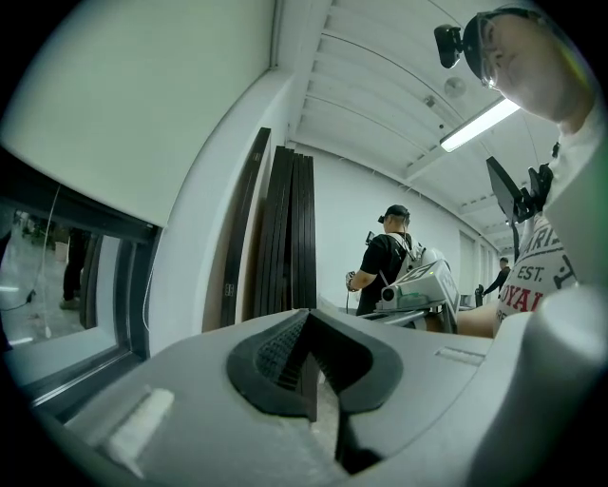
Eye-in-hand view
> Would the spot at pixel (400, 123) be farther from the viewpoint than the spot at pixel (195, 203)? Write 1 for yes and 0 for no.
1
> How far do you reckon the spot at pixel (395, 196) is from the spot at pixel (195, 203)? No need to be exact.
About 2.6 metres.
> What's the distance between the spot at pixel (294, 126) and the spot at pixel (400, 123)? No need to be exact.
About 1.3 metres.
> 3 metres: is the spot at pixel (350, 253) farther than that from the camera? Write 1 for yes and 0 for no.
0
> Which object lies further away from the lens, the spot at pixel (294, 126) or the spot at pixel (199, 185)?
The spot at pixel (294, 126).
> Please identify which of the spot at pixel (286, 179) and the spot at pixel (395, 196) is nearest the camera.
The spot at pixel (286, 179).
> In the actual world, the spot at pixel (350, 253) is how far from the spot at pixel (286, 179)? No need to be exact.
About 1.4 metres.
